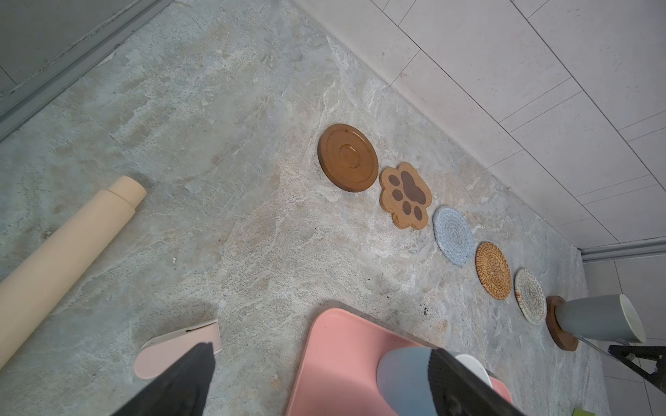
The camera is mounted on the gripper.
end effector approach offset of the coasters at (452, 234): 32 centimeters.
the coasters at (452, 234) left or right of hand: Right.
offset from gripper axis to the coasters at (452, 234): Right 24 centimeters, down 14 centimeters.
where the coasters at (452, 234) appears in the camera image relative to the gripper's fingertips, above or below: Above.
